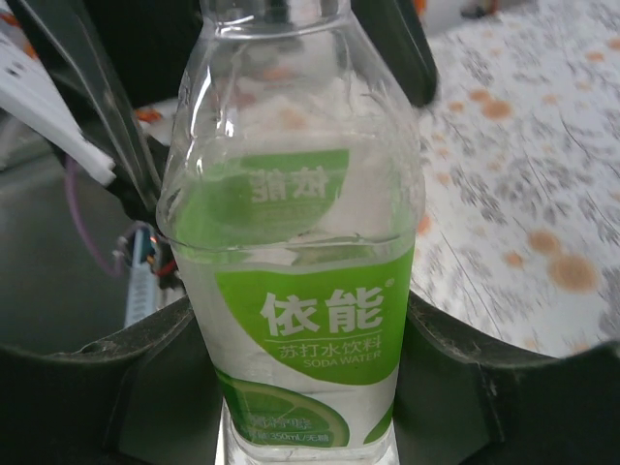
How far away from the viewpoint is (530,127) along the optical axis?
0.498 metres

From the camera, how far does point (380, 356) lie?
8.4cm

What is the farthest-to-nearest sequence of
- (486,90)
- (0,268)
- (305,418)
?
(0,268) > (486,90) > (305,418)

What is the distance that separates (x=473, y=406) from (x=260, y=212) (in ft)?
0.152

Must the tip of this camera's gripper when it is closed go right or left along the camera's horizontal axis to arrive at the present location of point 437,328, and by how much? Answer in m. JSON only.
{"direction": "right", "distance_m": 0.031}

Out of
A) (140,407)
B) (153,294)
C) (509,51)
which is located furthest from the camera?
(509,51)

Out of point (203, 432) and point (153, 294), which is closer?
point (203, 432)

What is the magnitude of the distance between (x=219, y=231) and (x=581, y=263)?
16.91 inches

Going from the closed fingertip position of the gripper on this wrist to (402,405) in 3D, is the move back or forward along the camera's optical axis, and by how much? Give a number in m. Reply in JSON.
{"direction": "back", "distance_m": 0.045}

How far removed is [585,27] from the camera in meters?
0.580

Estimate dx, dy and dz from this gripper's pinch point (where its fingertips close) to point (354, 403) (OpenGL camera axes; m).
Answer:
(0.012, -0.021, 0.061)

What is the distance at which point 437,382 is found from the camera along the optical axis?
0.250ft

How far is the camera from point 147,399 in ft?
0.214

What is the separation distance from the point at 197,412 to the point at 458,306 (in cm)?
34.9

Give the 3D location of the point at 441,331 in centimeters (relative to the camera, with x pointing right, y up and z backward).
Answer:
(3.0, -2.3, -8.8)

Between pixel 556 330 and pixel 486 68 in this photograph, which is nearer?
pixel 556 330

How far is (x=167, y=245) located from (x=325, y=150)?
526 mm

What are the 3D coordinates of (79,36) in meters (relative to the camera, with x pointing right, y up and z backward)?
(-0.068, 0.057, -0.110)

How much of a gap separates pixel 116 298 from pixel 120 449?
52.6cm

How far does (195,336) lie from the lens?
92 mm

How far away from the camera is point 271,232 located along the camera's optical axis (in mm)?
65

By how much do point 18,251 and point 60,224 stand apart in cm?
8.1

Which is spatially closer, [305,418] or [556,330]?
[305,418]

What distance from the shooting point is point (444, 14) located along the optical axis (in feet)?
2.356

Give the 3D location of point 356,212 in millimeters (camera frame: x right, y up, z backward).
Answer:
(8, 3, -67)

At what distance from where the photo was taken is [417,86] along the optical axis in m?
0.130

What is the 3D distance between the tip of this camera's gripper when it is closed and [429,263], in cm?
30.9
